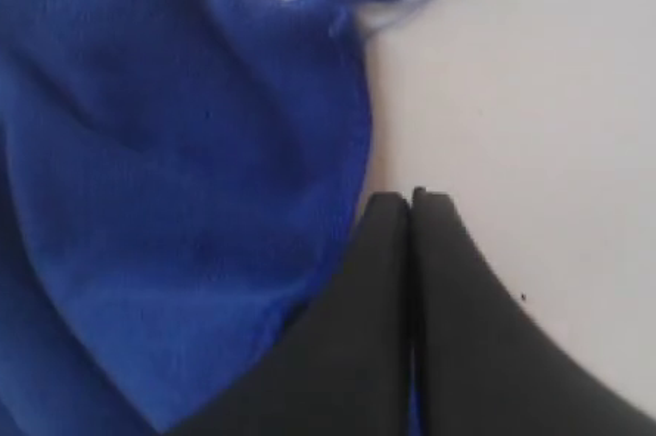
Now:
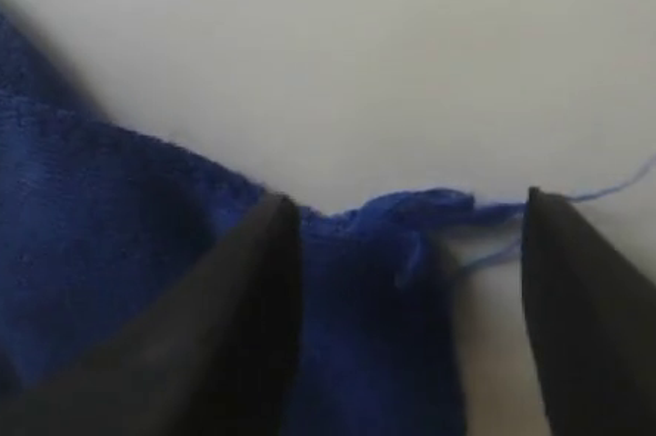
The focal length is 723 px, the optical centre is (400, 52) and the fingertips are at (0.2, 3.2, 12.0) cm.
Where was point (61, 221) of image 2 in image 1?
out of view
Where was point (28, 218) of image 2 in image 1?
out of view
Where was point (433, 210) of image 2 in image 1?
out of view
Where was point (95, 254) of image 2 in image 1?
[130, 16]
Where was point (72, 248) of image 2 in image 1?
[114, 12]
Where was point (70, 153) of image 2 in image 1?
out of view
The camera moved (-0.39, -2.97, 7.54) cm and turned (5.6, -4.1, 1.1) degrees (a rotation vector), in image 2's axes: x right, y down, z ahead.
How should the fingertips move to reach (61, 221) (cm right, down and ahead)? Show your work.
Match in image 1: out of view, so can't triangulate
Estimated depth: about 14.0 cm
Right of the camera = (x - centre x) * depth / focal length = (61 - 400) * 14.0 / 723 = -6.6 cm
Down from the camera = (y - centre y) * depth / focal length = (221 - 52) * 14.0 / 723 = 3.3 cm
From the fingertips = (right, down, depth) - fingertips = (-6.6, 3.3, 14.0) - (0.2, 3.2, 12.0) = (-6.8, 0.1, 2.0) cm
Between the fingers? no
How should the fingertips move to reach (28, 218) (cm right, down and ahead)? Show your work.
Match in image 1: out of view, so can't triangulate
Estimated depth: about 14.1 cm
Right of the camera: about -7.1 cm
Down from the camera: about 3.2 cm
From the fingertips = (right, down, depth) - fingertips = (-7.1, 3.2, 14.1) - (0.2, 3.2, 12.0) = (-7.3, 0.0, 2.1) cm
Between the fingers? no
